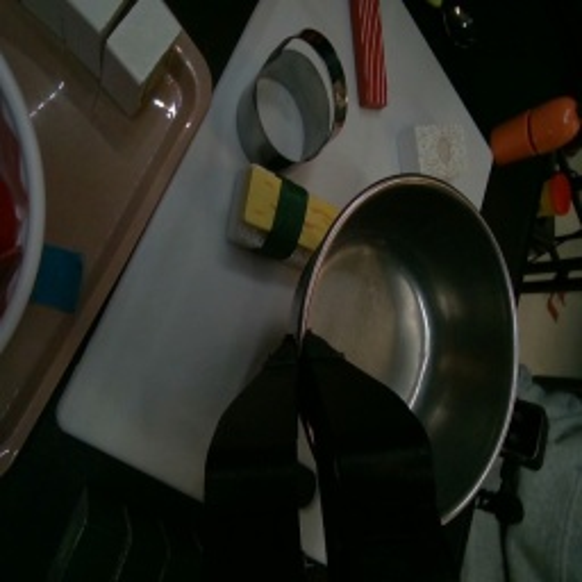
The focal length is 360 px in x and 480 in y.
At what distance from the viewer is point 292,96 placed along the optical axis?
0.849 feet

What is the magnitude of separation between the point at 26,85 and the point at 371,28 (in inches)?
9.58

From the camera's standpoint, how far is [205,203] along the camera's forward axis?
0.229m

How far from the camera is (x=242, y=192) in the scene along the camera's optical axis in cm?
21.9

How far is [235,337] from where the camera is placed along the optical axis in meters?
0.238

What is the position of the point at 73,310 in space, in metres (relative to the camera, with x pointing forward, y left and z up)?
(0.188, 0.116, -0.007)

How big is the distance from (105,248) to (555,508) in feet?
2.438

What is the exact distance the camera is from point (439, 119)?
345 mm

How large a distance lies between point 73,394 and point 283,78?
0.652 ft

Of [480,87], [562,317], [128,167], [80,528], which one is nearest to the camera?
[80,528]

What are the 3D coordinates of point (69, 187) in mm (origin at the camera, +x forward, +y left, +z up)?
(191, 121, 43)

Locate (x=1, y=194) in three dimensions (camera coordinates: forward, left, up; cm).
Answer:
(11.0, 9.1, 2.3)

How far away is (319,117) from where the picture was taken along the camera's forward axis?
23.7cm

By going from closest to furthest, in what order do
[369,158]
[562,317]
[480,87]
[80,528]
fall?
1. [80,528]
2. [369,158]
3. [480,87]
4. [562,317]

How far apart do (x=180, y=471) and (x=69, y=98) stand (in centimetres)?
17.2

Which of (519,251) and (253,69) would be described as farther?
(519,251)

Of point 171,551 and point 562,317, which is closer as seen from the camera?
point 171,551

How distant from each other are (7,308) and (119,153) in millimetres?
130

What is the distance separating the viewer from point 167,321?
216 mm

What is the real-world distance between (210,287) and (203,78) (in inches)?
3.88

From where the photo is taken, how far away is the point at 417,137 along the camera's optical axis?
304 millimetres

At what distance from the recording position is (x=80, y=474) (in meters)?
0.194

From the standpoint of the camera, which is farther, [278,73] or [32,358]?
[278,73]
